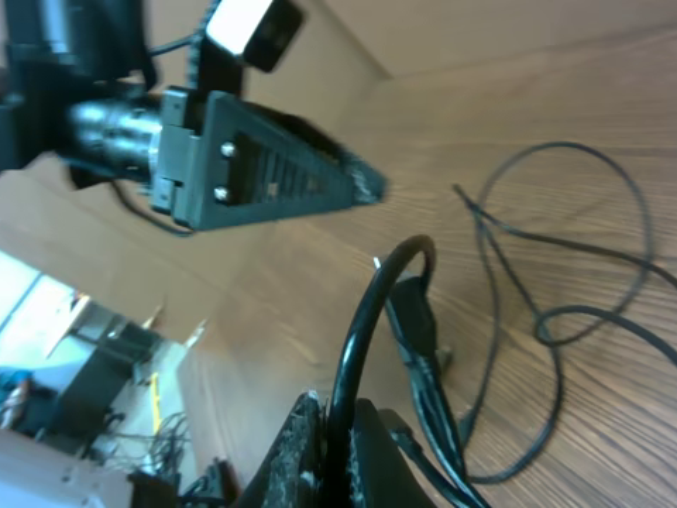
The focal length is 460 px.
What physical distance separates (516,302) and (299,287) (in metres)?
0.424

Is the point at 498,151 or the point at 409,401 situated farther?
the point at 498,151

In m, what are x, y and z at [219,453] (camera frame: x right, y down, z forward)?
(-0.179, 0.301, 0.691)

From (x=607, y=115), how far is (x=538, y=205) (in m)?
0.124

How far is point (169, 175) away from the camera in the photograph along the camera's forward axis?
229 millimetres

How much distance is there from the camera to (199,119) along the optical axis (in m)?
0.228

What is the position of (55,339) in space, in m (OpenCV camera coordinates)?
(-2.078, 0.628, 3.382)

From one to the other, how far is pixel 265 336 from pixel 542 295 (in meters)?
0.491

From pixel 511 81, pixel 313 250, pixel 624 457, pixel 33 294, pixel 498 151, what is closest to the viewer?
pixel 624 457

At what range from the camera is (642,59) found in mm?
490

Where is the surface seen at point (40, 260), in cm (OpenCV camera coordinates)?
(-58.5, 1.2, 90.2)

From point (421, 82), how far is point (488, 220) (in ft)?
1.508

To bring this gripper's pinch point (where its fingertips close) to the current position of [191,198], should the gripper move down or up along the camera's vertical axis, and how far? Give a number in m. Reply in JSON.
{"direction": "up", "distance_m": 0.061}

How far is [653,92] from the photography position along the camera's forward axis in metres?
0.455

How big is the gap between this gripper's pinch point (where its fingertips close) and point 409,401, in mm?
401

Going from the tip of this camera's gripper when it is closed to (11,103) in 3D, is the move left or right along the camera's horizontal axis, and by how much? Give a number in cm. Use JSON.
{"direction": "left", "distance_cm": 17.8}

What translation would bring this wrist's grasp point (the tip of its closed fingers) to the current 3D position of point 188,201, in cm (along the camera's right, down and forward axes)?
(-7.4, -6.0, 12.9)

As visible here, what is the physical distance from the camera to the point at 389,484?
60 millimetres

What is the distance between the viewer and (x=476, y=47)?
733 millimetres

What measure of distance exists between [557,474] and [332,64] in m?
0.925

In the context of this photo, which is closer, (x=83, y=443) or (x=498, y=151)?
(x=498, y=151)

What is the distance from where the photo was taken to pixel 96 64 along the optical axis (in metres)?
0.255

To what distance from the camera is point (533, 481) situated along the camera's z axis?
13.44 inches

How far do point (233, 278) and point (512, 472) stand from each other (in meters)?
0.798

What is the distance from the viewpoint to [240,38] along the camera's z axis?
9.31 inches

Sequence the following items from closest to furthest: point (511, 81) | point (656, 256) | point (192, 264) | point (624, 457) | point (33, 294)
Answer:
1. point (624, 457)
2. point (656, 256)
3. point (511, 81)
4. point (192, 264)
5. point (33, 294)

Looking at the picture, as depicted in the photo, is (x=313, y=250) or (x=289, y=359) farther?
(x=313, y=250)
